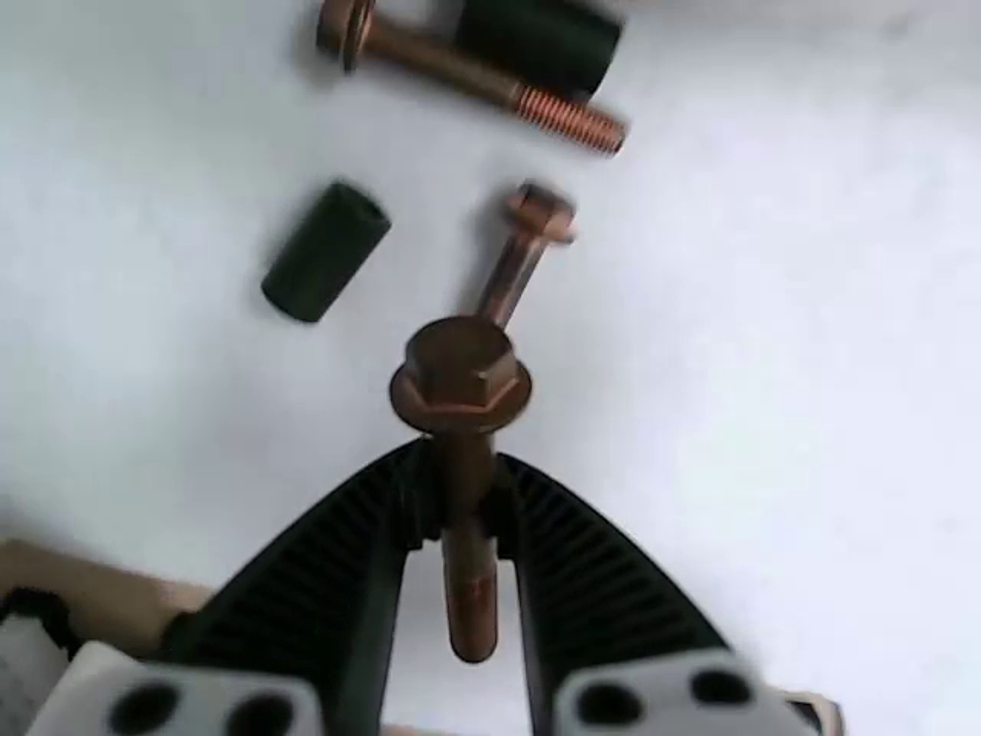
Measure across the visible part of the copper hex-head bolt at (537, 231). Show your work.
Actual span ≈ 3.2 cm
Opposite edges: (516, 306), (549, 189)
Apparent span = √((549 − 516)² + (306 − 189)²) = 122 px
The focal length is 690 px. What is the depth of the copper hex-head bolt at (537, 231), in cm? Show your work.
Depth = focal length × actual span ÷ apparent span = 690 × 3.2 ÷ 122 = 18.1 cm
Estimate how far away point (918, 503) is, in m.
0.223
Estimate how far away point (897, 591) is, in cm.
23.7
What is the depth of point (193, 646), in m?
0.081
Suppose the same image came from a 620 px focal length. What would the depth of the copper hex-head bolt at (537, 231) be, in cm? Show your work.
Depth = focal length × actual span ÷ apparent span = 620 × 3.2 ÷ 122 = 16.3 cm
